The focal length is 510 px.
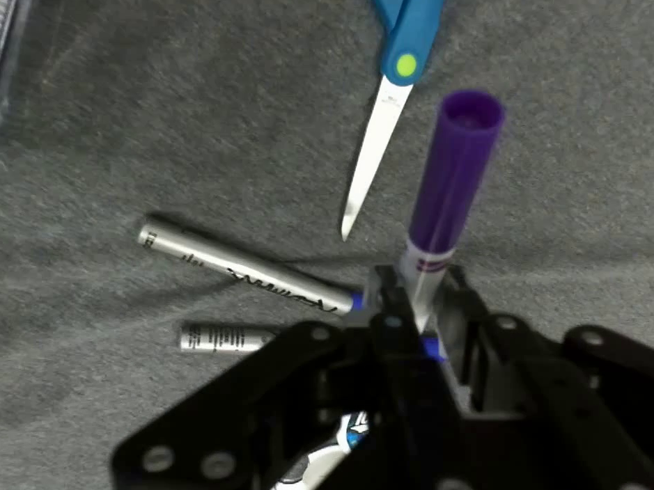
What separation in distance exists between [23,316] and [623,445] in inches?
10.31

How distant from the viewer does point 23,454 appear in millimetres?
288

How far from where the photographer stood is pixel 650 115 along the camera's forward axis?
0.294 m

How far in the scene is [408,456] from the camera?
2.94 inches

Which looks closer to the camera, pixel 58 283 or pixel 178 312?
pixel 58 283

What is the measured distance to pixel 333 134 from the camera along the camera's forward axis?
0.252 metres

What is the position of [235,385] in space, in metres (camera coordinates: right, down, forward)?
(-0.018, 0.028, 0.100)

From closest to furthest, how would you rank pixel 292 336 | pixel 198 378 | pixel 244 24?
pixel 292 336, pixel 244 24, pixel 198 378

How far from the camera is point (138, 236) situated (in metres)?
0.250

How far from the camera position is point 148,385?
0.290 m

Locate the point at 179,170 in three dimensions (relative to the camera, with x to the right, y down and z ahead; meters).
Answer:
(-0.070, -0.035, 0.242)

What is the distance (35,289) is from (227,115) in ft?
0.412

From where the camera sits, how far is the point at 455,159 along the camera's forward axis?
11.4 cm

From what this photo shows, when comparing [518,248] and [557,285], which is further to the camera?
[557,285]

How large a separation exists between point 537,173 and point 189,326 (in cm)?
21.4

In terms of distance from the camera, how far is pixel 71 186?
0.232 meters

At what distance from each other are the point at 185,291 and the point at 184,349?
0.110 feet

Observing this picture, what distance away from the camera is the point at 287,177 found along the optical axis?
0.256 meters

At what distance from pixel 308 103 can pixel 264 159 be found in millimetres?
34

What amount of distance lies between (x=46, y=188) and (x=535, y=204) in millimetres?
259

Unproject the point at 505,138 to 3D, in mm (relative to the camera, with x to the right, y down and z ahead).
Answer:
(97, -58, 277)

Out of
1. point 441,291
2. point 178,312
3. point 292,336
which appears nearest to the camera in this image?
point 292,336

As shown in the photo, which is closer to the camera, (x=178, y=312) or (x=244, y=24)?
(x=244, y=24)
